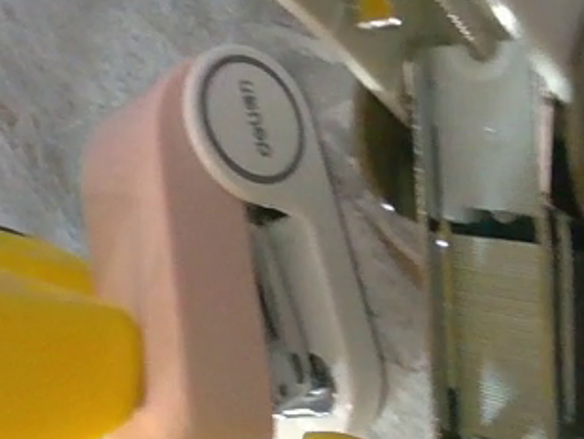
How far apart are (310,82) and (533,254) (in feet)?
0.179

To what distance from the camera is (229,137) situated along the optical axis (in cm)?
10.8

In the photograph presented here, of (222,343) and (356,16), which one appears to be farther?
(222,343)

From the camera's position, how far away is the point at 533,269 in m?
0.082

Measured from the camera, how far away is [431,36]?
81mm

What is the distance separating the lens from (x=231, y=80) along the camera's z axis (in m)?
0.111

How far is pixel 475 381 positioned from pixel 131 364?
4.4 cm

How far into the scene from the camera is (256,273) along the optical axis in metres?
0.116

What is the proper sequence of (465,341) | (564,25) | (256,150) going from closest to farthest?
1. (564,25)
2. (465,341)
3. (256,150)

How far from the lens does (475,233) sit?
8.7cm

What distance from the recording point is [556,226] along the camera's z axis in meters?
0.079

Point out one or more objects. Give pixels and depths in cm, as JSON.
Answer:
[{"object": "bare metal channel", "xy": [494, 135], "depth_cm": 8.1}]

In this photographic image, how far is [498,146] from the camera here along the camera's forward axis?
3.17 inches

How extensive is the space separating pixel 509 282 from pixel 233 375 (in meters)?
0.039

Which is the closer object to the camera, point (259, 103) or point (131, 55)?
point (259, 103)

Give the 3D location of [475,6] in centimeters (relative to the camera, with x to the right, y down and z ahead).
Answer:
(1.8, -2.1, 7.3)

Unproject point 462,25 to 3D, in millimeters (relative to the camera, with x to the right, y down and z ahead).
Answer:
(17, -20, 76)

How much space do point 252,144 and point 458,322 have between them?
0.133 feet
